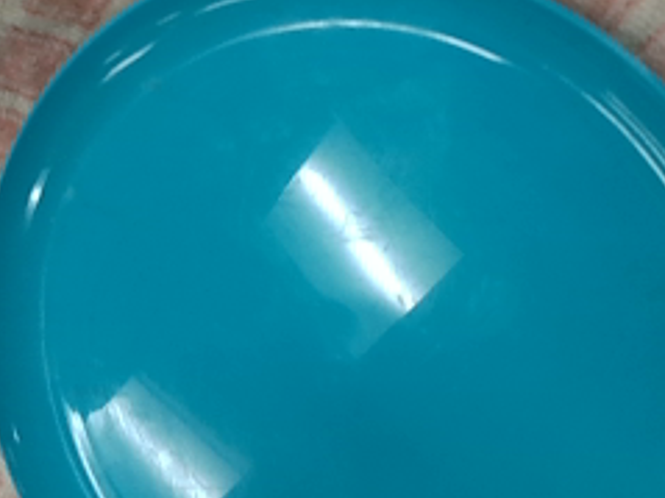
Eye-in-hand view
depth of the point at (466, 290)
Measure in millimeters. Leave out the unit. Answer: 168
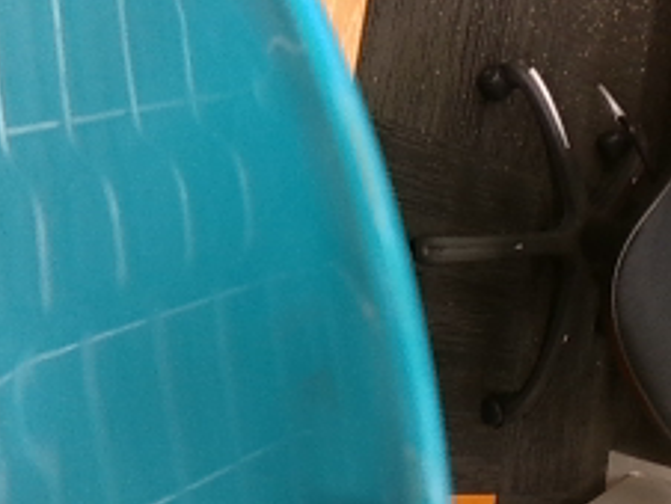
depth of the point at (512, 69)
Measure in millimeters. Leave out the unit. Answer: 1528
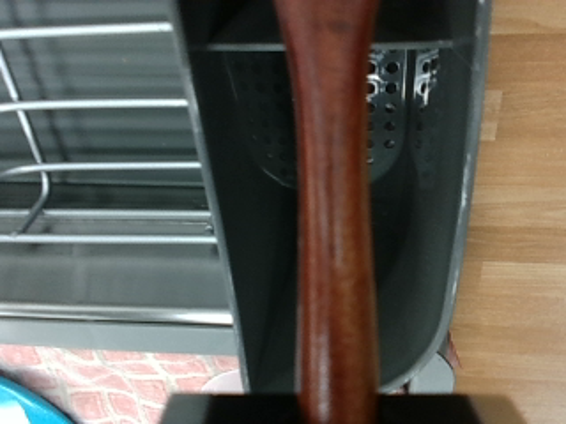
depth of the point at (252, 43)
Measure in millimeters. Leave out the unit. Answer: 108
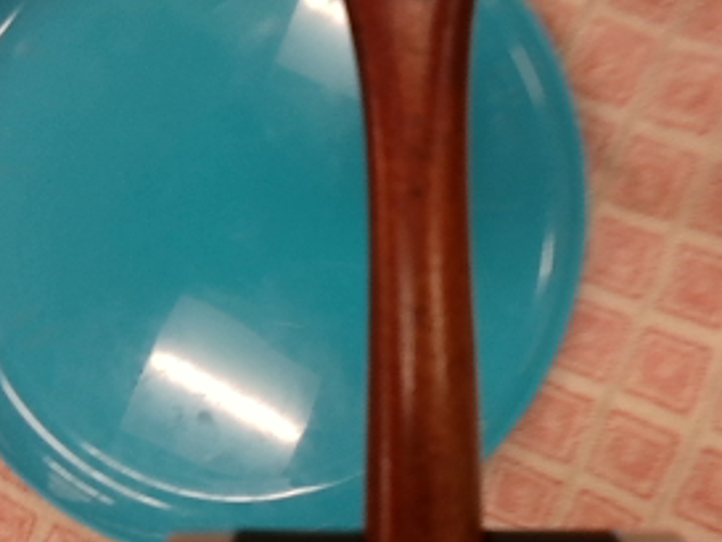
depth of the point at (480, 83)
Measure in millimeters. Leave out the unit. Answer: 203
